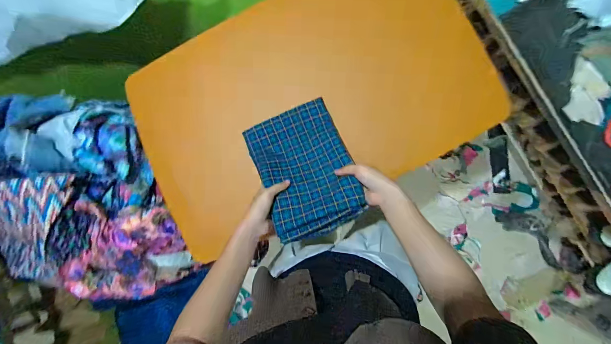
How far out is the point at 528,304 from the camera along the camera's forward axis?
1135 mm

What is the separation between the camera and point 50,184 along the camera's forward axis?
60.5 centimetres

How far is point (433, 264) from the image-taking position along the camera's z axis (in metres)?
0.398

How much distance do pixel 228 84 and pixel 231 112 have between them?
0.269 feet

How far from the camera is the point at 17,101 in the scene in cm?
63.8

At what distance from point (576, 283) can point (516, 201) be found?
1.229ft

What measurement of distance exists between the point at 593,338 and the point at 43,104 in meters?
1.957

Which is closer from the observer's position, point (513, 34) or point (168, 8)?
point (513, 34)

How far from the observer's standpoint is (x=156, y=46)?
961 millimetres

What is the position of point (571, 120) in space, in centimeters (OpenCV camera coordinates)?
(59.6, -11.6, 62.3)

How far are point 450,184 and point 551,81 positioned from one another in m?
0.627

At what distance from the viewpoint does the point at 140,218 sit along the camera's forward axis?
652 mm

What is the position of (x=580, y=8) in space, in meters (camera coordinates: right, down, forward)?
(0.616, -0.366, 0.623)

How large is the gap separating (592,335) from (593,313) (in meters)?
0.090

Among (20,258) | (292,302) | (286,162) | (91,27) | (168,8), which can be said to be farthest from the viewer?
(168,8)

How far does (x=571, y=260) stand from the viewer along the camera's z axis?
1.097m

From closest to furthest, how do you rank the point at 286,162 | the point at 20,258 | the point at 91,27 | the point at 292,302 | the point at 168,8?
the point at 292,302, the point at 286,162, the point at 20,258, the point at 91,27, the point at 168,8

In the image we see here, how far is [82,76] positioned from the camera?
0.842 meters

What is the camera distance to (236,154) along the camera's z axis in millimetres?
900

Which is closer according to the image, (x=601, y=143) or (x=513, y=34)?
(x=601, y=143)

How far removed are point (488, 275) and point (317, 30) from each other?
3.885 ft

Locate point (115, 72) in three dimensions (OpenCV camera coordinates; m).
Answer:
(-0.617, -0.323, 0.910)

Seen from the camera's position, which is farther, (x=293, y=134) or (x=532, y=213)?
(x=532, y=213)
